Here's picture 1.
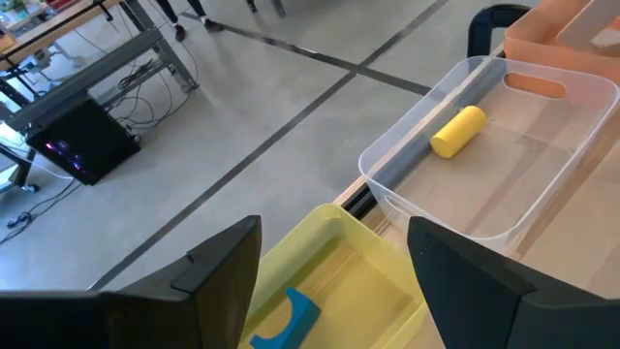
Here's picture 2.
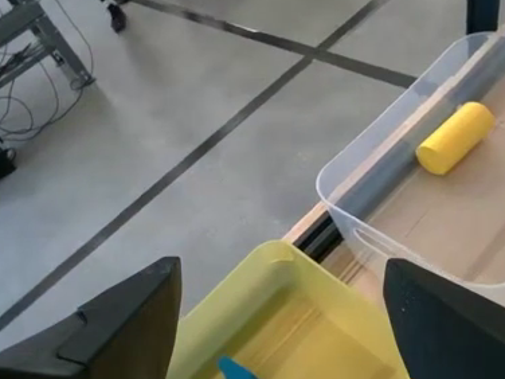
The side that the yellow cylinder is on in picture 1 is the right.
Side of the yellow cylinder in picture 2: right.
